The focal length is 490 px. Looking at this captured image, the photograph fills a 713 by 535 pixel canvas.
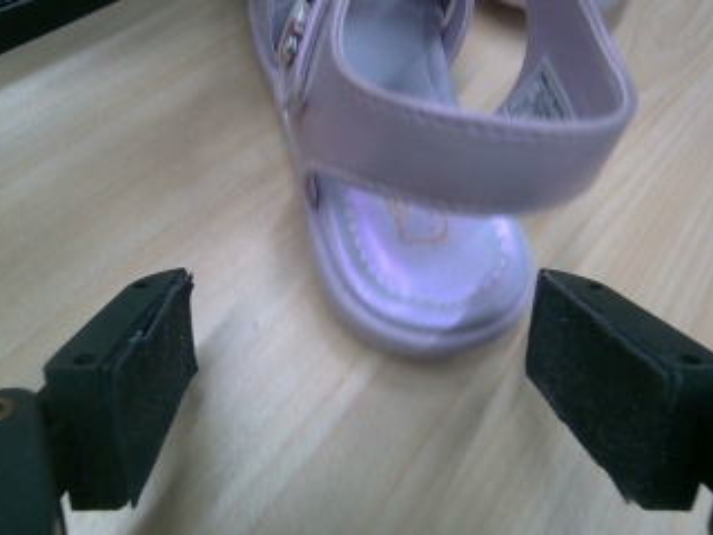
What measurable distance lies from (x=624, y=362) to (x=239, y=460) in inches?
2.92

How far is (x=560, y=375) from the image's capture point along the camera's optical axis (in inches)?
3.47

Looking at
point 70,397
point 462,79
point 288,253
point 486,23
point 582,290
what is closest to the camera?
point 70,397

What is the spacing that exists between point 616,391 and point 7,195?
0.486 feet

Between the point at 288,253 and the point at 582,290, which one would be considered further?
the point at 288,253

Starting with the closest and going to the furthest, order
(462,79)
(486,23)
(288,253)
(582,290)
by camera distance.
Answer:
(582,290), (288,253), (462,79), (486,23)

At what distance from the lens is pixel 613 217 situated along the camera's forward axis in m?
0.15

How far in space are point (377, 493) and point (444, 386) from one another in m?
0.03

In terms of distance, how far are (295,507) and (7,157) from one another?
0.408ft

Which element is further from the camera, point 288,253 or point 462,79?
point 462,79

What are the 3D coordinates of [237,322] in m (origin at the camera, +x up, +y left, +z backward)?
(-0.013, 0.029, -0.116)

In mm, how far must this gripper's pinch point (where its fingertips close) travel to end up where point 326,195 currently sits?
32

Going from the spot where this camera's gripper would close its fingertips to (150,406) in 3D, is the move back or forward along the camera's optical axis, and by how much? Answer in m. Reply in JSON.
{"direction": "back", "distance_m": 0.044}

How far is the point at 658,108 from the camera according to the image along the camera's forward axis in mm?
187

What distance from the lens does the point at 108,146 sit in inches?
5.46

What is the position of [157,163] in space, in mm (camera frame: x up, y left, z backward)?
(31, 59, -138)

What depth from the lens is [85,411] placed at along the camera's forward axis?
58 mm

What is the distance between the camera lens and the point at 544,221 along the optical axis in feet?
0.49

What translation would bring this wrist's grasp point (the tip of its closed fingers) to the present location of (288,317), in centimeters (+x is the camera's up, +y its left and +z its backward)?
(-0.5, 1.7, -0.5)

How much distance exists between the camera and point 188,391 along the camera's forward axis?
106 millimetres

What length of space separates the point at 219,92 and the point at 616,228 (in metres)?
0.13

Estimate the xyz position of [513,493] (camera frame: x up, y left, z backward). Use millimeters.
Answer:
(-48, -33, -106)

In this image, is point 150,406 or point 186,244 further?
point 186,244

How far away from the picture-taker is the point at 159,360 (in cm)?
7.4

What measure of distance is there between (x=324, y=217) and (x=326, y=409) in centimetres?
4.9

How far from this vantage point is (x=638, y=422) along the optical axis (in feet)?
0.23

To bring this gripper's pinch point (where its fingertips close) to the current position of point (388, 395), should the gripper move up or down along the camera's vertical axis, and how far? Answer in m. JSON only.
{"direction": "down", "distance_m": 0.022}
